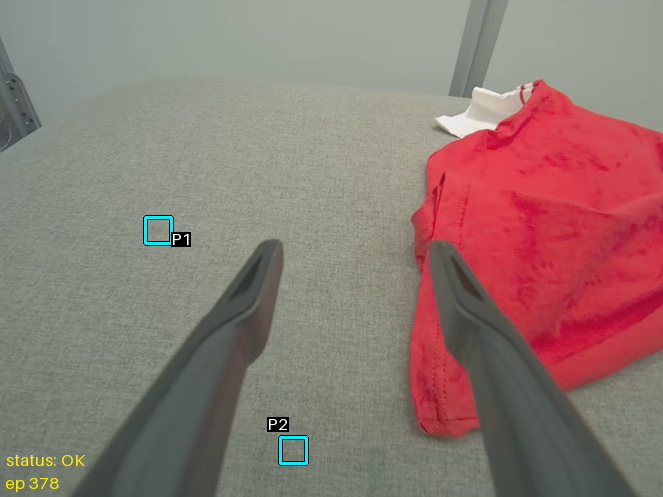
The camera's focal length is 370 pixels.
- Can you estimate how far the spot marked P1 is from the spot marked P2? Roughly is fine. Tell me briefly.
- Looks like 160 mm.
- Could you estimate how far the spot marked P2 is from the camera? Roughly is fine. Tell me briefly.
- Depth: 164 mm.
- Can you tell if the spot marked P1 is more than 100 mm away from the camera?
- yes
